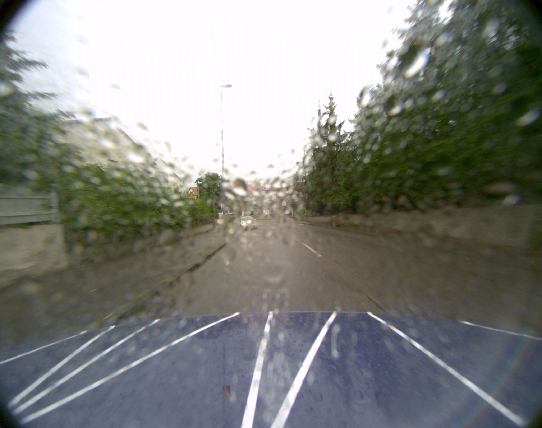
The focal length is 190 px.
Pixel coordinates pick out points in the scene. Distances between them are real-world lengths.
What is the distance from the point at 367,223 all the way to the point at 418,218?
15.1 feet

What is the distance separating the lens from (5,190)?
398 cm

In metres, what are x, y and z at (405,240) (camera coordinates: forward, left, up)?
(8.76, -6.16, -1.13)

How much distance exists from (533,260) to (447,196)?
134 inches

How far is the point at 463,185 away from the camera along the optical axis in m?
6.76

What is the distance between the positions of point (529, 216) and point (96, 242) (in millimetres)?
13466

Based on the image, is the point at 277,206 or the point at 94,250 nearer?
the point at 94,250

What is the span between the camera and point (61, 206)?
19.2ft

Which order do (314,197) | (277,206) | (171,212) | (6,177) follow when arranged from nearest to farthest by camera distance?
(6,177) → (171,212) → (314,197) → (277,206)

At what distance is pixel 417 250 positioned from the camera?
23.5 feet

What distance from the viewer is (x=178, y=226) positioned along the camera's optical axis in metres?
11.5

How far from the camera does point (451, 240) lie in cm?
792

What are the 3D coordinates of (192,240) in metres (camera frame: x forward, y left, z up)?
(12.03, 5.01, -1.55)

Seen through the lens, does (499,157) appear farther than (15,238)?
Yes

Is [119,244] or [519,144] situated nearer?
[519,144]

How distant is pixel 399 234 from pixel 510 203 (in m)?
4.54

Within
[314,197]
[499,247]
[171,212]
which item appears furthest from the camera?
[314,197]

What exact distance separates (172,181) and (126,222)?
109ft

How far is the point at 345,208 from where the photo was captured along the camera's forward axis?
18309mm

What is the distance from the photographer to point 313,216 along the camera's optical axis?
83.2 feet

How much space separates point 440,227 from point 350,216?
27.3 ft

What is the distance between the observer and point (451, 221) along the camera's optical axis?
805 centimetres

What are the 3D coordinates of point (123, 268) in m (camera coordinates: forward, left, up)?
(5.80, 4.52, -1.58)
